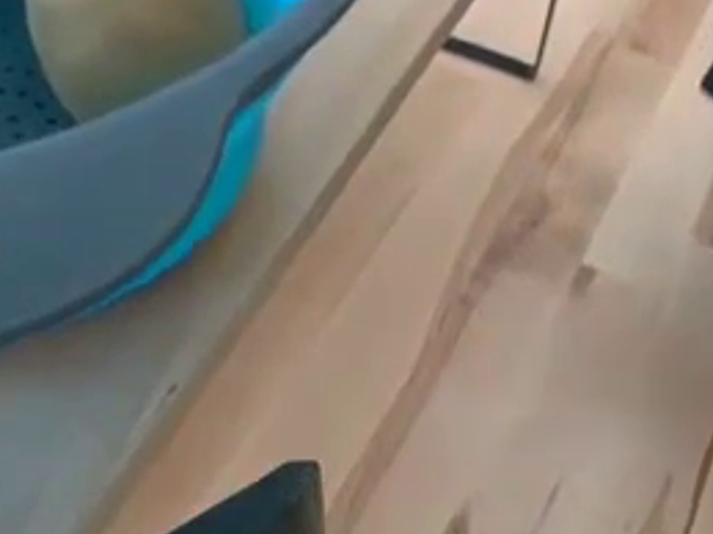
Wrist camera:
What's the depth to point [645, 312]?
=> Roughly 40.4 cm.
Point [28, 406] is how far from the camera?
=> Roughly 19.7 cm.
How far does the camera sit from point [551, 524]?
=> Roughly 33.6 cm.
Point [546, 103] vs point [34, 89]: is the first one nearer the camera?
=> No.
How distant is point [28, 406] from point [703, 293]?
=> Roughly 32.0 cm.
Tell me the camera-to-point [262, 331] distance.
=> Roughly 38.9 cm.
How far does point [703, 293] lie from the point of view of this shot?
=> Roughly 41.2 cm.
